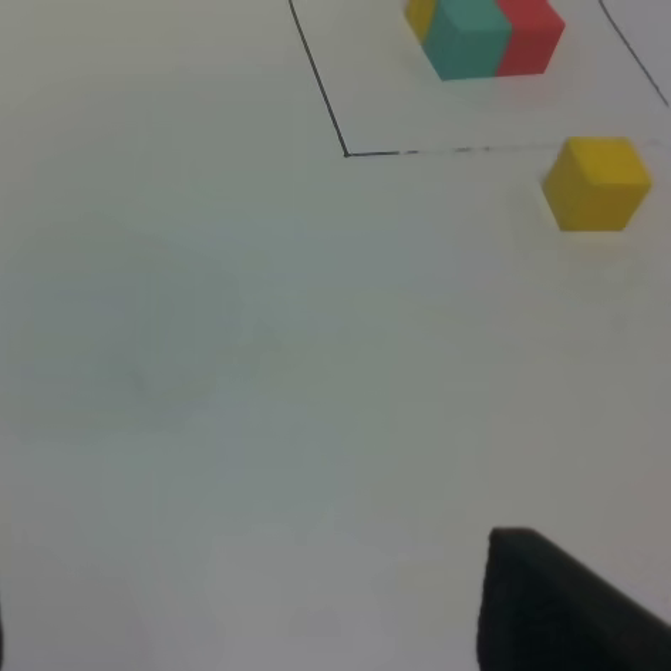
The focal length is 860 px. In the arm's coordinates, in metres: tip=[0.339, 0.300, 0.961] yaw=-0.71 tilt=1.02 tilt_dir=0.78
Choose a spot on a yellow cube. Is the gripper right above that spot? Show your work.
Yellow cube: pixel (596, 185)
Where the gripper would land: below the image
Gap right in the image ≈ 0.230 m
Gap up in the image ≈ 0.300 m
Image right, in the arm's axes = (cos(yaw), sin(yaw)) = (cos(-0.71), sin(-0.71)) = (0.758, -0.652)
Image up, in the arm's axes = (-sin(yaw), cos(yaw)) = (0.652, 0.758)
Move = gap right × image right + gap up × image up = 0.230 × (0.758, -0.652) + 0.300 × (0.652, 0.758) = (0.370, 0.077) m
Target = tip + move = (0.339, 0.300) + (0.370, 0.077) = (0.709, 0.377) m
Distance to move = √(0.370² + 0.077²) = 0.378 m
Lined up (within 0.02 m)? 0.378 ≥ 0.02, so no
